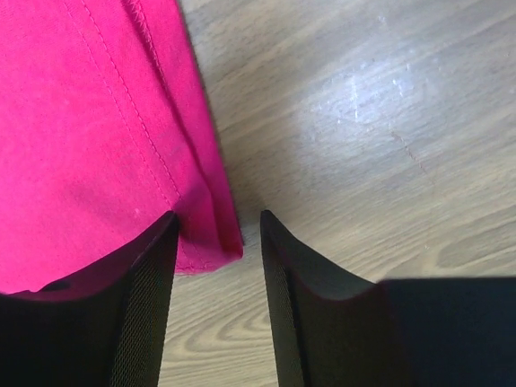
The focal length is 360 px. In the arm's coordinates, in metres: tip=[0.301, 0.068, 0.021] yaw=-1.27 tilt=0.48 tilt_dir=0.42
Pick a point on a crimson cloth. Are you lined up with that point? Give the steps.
Crimson cloth: pixel (78, 135)
Where the gripper would land: (218, 219)
Error right in the image: about -0.055 m
Error up in the image: about 0.036 m
Image right, in the arm's axes = (cos(yaw), sin(yaw)) = (cos(-1.27), sin(-1.27)) = (0.296, -0.955)
Image up, in the arm's axes = (-sin(yaw), cos(yaw)) = (0.955, 0.296)
Move = error right * image right + error up * image up = -0.055 * (0.296, -0.955) + 0.036 * (0.955, 0.296) = (0.018, 0.063) m
Target = tip + move = (0.301, 0.068) + (0.018, 0.063) = (0.319, 0.131) m
Distance to move = sqrt(0.018^2 + 0.063^2) = 0.066 m
Lined up (within 0.02 m)? 0.066 >= 0.02, so no
